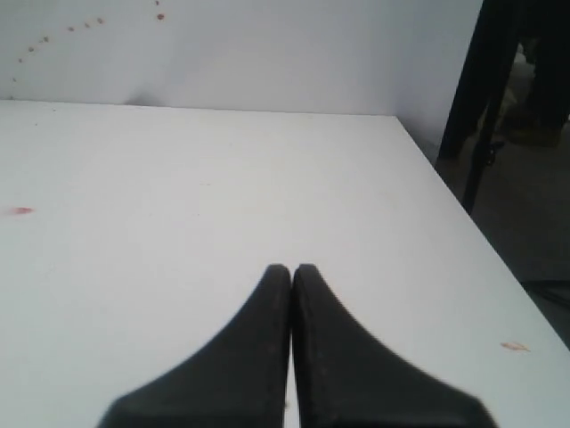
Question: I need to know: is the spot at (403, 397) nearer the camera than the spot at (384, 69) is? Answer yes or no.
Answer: yes

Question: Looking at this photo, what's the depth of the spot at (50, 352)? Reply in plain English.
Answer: I'd say 0.311 m.

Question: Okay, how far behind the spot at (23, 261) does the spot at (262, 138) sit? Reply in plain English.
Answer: Something like 0.261 m.

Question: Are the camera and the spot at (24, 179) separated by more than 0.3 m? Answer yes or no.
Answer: yes

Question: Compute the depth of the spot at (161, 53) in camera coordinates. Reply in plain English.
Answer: Its depth is about 0.671 m.

